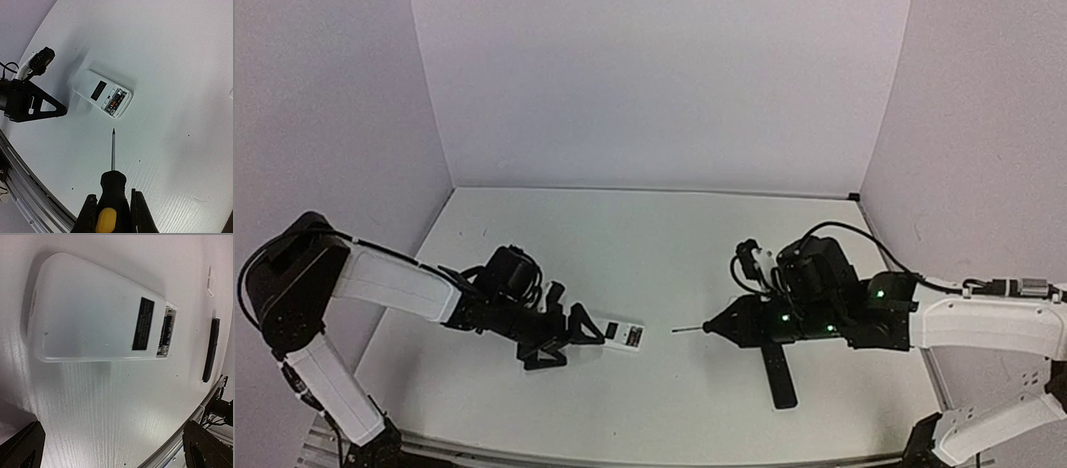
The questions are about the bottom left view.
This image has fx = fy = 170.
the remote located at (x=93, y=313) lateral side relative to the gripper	left
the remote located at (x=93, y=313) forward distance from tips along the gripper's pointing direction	24 millimeters
